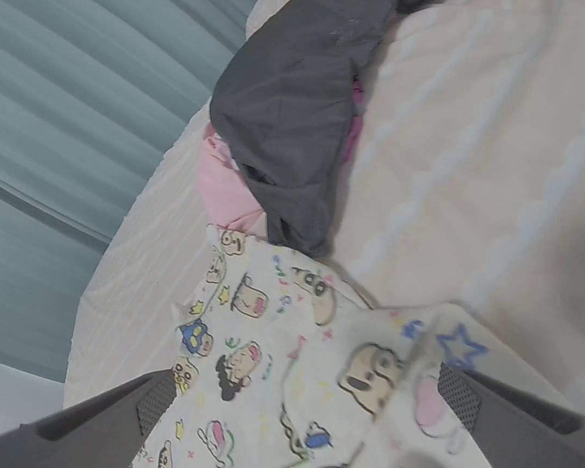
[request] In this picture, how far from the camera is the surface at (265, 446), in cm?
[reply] 17.4 centimetres
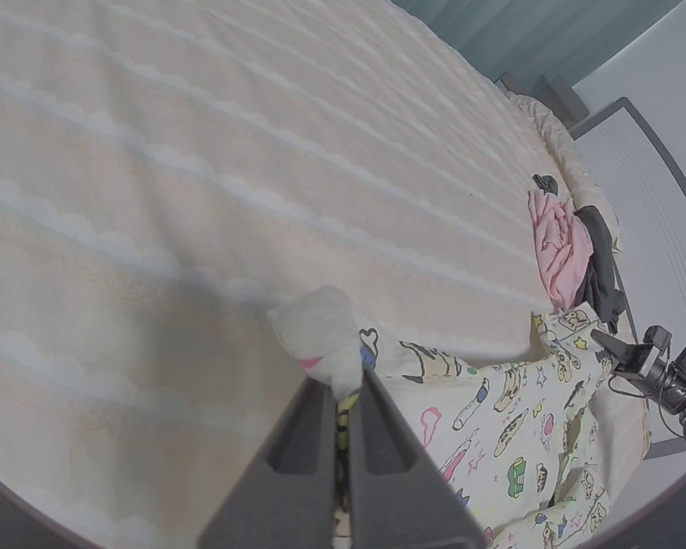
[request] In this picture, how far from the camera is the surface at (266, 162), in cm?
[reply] 22.1 centimetres
